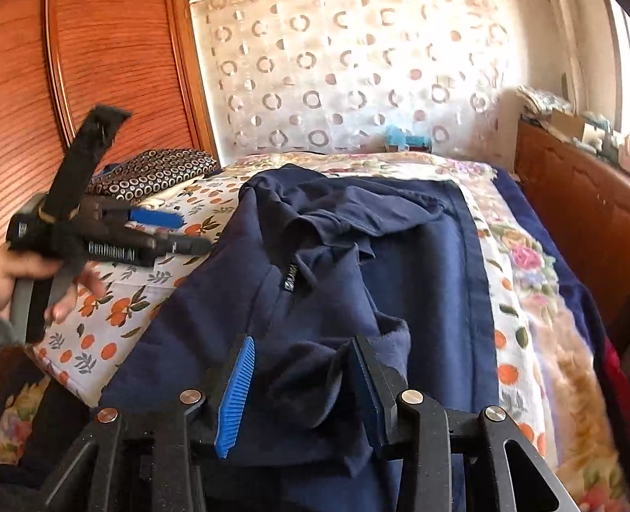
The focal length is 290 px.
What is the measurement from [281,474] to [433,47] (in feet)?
7.605

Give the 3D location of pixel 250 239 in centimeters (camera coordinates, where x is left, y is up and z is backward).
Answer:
(7.0, 1.8, -30.3)

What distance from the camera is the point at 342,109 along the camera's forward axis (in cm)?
191.1

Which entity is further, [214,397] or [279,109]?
[279,109]

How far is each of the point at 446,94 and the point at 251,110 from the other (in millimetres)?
1474

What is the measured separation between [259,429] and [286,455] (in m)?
0.022

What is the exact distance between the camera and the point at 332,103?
6.188ft

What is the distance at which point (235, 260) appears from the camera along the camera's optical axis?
10.68 inches

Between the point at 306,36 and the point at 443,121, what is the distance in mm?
1175

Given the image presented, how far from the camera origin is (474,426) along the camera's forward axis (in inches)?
2.49

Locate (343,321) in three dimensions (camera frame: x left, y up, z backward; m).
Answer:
(-0.020, -0.045, -0.194)

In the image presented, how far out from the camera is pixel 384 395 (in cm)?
7.8

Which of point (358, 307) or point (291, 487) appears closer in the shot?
point (291, 487)

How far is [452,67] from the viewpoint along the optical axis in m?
1.581

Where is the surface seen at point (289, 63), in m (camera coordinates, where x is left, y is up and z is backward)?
(0.162, 1.395, -1.721)

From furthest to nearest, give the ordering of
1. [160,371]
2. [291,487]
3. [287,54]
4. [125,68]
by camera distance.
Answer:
[287,54], [125,68], [160,371], [291,487]

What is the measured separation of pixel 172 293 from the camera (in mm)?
251

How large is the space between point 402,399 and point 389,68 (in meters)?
2.177

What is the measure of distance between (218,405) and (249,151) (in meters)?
2.315

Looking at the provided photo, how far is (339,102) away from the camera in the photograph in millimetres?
1879

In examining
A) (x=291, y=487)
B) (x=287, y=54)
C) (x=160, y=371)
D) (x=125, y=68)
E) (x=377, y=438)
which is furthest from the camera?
(x=287, y=54)

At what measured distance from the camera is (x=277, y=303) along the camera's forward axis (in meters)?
0.226

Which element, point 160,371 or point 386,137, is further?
point 386,137
